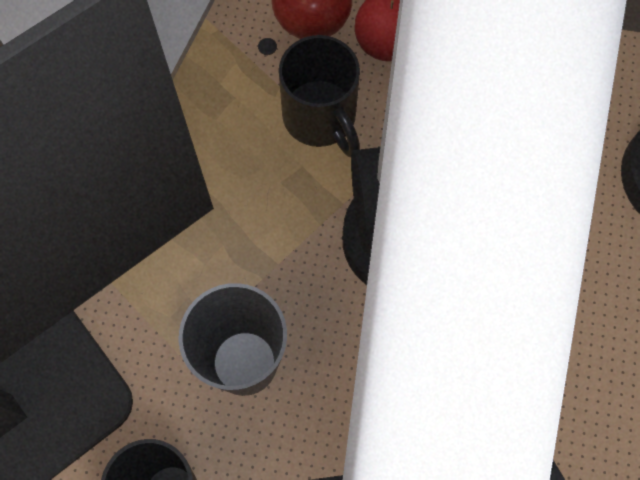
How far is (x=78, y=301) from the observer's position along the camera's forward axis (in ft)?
2.21

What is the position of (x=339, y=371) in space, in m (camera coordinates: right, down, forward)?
(0.017, 0.117, 0.751)

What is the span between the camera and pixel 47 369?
74.0 centimetres

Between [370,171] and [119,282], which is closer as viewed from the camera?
[370,171]

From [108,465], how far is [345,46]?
0.41 metres

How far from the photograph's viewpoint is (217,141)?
823 millimetres

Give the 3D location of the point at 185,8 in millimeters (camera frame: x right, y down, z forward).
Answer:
(-137, -235, 858)

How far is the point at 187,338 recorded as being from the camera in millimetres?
659

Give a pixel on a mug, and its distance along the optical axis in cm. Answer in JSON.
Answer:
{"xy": [320, 82], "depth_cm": 84.0}

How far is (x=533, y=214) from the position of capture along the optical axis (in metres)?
0.23

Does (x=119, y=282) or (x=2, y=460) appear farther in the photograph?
(x=119, y=282)

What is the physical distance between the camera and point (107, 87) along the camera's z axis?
18.41 inches

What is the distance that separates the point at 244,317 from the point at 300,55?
251 millimetres

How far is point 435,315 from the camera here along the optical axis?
0.23 meters

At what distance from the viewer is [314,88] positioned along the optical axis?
83.8 centimetres

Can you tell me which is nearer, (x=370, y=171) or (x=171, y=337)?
(x=370, y=171)

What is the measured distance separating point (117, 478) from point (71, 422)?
4.34 inches

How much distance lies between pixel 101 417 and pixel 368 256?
27.0 cm
